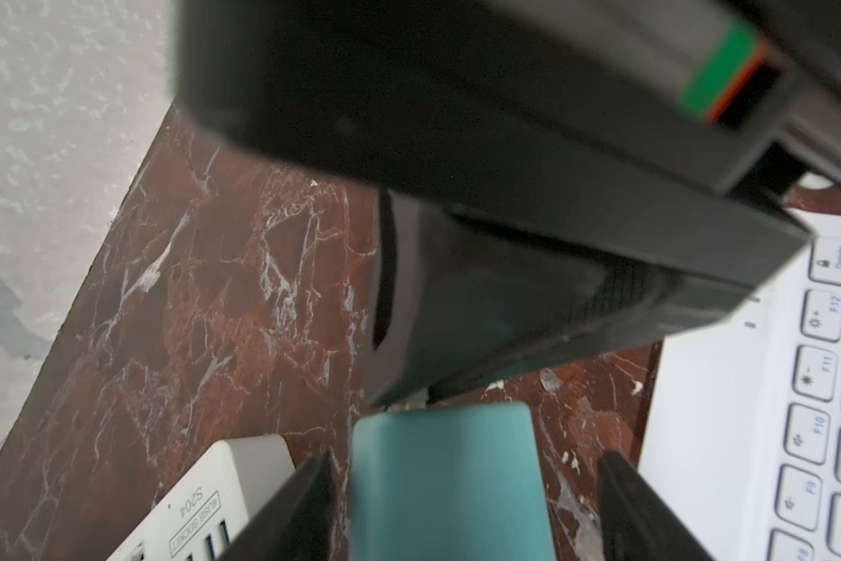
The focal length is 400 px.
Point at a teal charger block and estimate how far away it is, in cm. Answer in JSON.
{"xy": [448, 536], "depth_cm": 8.1}
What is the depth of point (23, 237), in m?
0.346
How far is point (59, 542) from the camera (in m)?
0.258
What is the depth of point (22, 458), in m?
0.308
